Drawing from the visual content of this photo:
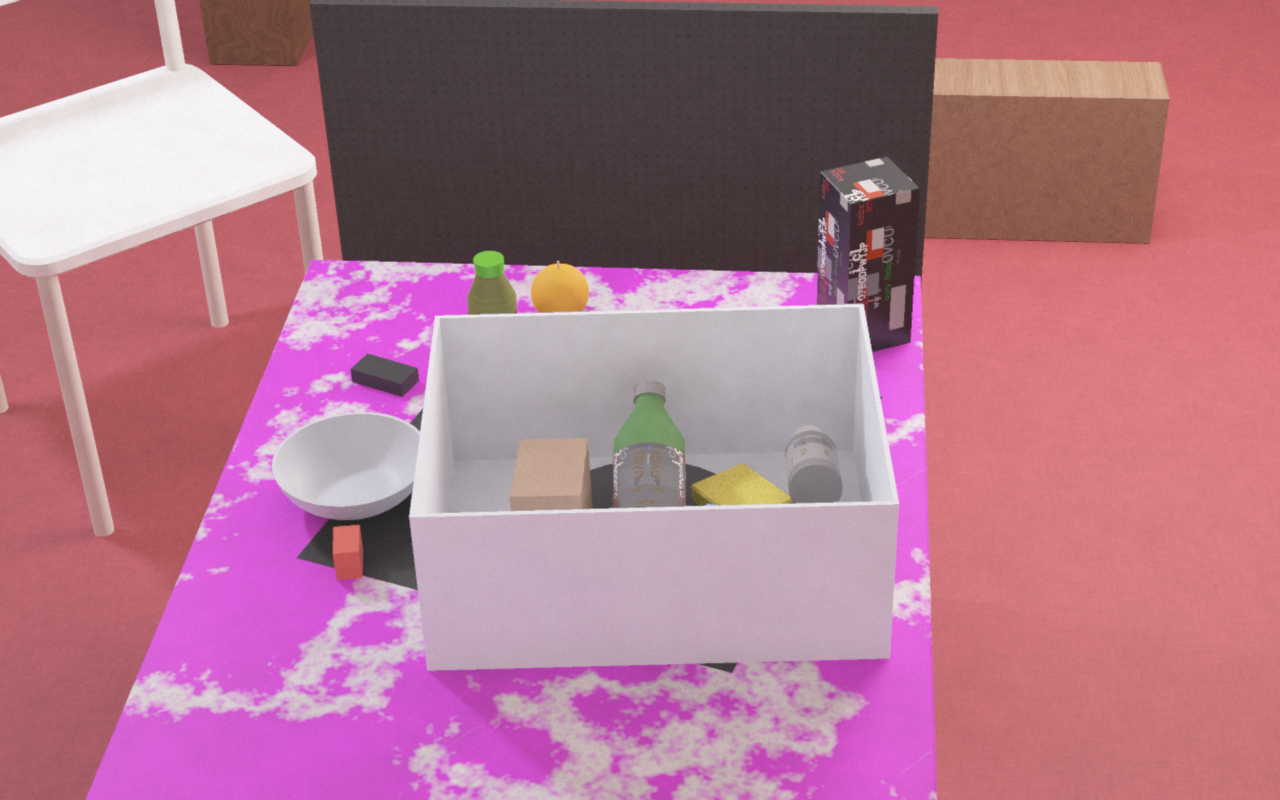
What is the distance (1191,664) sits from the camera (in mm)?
2665

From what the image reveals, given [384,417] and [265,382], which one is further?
[265,382]

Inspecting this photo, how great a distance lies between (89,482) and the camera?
288.0cm

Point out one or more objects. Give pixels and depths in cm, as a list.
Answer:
- block (384, 375): 213.2 cm
- box (870, 246): 209.3 cm

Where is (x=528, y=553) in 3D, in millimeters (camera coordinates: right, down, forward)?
(-92, 127, 1719)

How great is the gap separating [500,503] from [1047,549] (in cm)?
112.9

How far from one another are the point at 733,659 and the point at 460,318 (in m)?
0.416

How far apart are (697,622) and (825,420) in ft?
1.065

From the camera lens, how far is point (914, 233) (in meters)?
2.104

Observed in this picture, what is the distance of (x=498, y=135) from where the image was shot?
7.956 ft

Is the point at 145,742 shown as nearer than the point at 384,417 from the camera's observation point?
Yes

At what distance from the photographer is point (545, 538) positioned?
5.608 feet

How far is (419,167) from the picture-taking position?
2.460 metres

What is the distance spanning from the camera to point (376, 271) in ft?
7.640

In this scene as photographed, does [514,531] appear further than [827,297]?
No

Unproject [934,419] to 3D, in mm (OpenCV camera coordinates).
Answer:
(442, 29, 3112)

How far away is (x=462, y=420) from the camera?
6.577 feet

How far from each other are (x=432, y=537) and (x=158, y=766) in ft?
0.966
